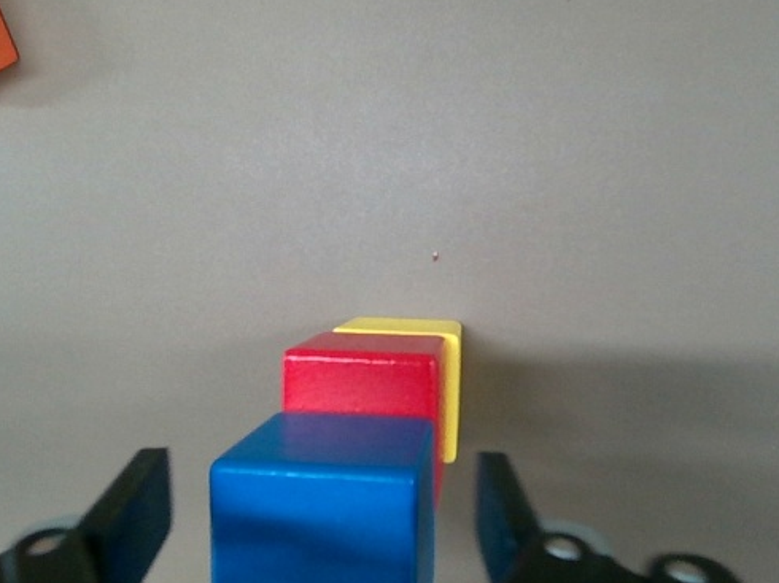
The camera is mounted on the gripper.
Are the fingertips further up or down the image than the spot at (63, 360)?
down

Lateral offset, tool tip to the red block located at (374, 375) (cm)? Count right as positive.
1.2

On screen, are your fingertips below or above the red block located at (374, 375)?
below

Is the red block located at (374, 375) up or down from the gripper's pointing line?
up

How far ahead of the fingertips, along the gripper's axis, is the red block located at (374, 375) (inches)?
0.8

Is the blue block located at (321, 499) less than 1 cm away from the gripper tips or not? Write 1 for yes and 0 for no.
0

